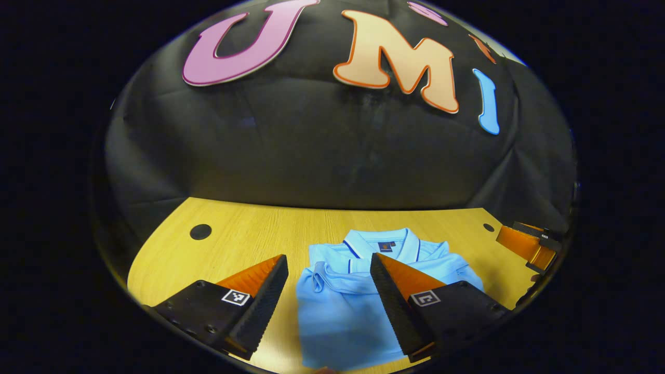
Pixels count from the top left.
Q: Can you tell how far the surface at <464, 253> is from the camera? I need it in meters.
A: 0.258 m
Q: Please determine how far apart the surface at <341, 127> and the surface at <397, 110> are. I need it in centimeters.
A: 12.3 cm
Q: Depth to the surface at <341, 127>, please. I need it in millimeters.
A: 286 mm
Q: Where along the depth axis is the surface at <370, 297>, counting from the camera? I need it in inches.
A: 7.0 in
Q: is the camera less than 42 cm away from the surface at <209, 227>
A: Yes
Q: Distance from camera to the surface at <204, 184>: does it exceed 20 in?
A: No
